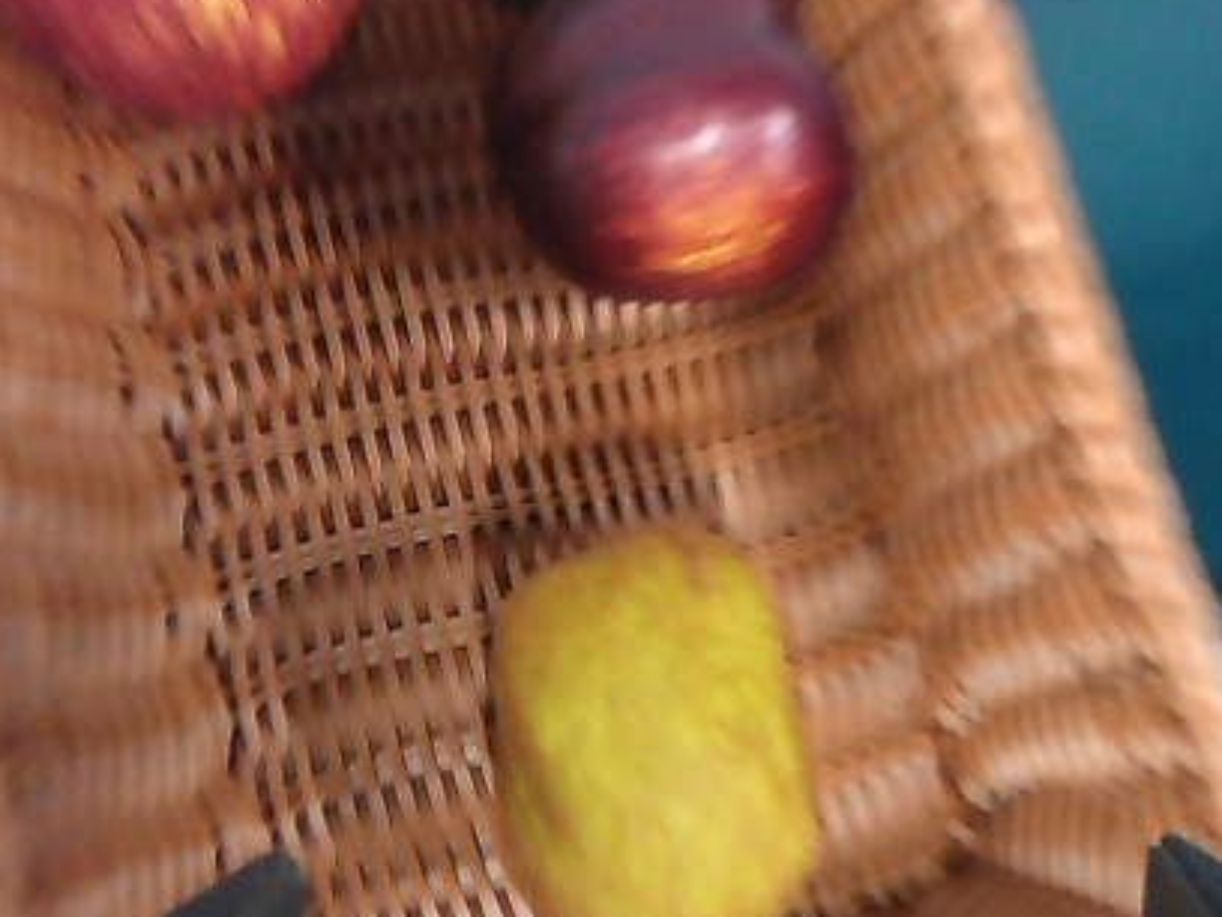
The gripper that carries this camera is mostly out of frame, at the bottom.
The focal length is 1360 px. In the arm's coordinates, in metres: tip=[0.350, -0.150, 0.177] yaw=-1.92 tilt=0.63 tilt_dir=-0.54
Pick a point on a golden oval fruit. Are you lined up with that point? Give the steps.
Golden oval fruit: pixel (648, 735)
Spot straight below the gripper: (660, 897)
Error right in the image: about -0.003 m
Error up in the image: about 0.025 m
Image right, in the arm's axes = (cos(yaw), sin(yaw)) = (cos(-1.92), sin(-1.92)) = (-0.342, -0.940)
Image up, in the arm's axes = (-sin(yaw), cos(yaw)) = (0.940, -0.342)
Move = error right * image right + error up * image up = -0.003 * (-0.342, -0.940) + 0.025 * (0.940, -0.342) = (0.025, -0.006) m
Target = tip + move = (0.350, -0.150) + (0.025, -0.006) = (0.375, -0.156) m
Distance to move = sqrt(0.025^2 + (-0.006)^2) = 0.026 m
Lined up (within 0.02 m)? 0.026 >= 0.02, so no
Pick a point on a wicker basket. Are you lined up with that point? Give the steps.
Wicker basket: pixel (947, 585)
Spot straight below the gripper: (660, 897)
Error right in the image: about 0.058 m
Error up in the image: about 0.058 m
Image right, in the arm's axes = (cos(yaw), sin(yaw)) = (cos(-1.92), sin(-1.92)) = (-0.342, -0.940)
Image up, in the arm's axes = (-sin(yaw), cos(yaw)) = (0.940, -0.342)
Move = error right * image right + error up * image up = 0.058 * (-0.342, -0.940) + 0.058 * (0.940, -0.342) = (0.035, -0.074) m
Target = tip + move = (0.350, -0.150) + (0.035, -0.074) = (0.385, -0.224) m
Distance to move = sqrt(0.035^2 + (-0.074)^2) = 0.082 m
Lined up (within 0.02 m)? 0.082 >= 0.02, so no
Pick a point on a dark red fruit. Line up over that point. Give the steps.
Dark red fruit: pixel (672, 121)
Spot straight below the gripper: (660, 897)
Error right in the image: about 0.000 m
Error up in the image: about 0.126 m
Image right, in the arm's axes = (cos(yaw), sin(yaw)) = (cos(-1.92), sin(-1.92)) = (-0.342, -0.940)
Image up, in the arm's axes = (-sin(yaw), cos(yaw)) = (0.940, -0.342)
Move = error right * image right + error up * image up = 0.000 * (-0.342, -0.940) + 0.126 * (0.940, -0.342) = (0.118, -0.043) m
Target = tip + move = (0.350, -0.150) + (0.118, -0.043) = (0.468, -0.193) m
Distance to move = sqrt(0.118^2 + (-0.043)^2) = 0.126 m
Lined up before the move (within 0.02 m)? 0.126 >= 0.02, so no
